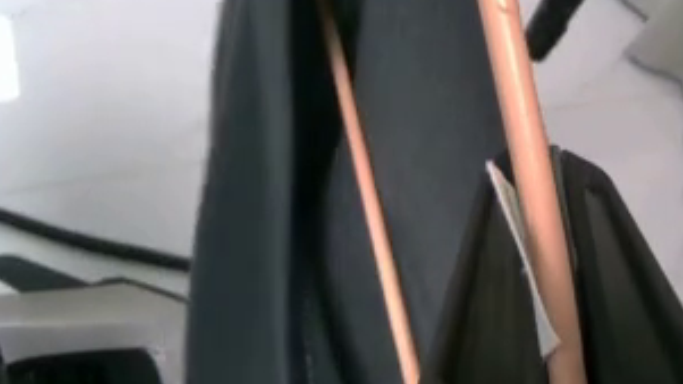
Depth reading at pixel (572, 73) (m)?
1.47 metres
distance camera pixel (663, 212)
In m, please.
1.36 metres
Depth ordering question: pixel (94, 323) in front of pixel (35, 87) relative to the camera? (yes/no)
yes
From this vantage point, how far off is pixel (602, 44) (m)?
1.52 metres
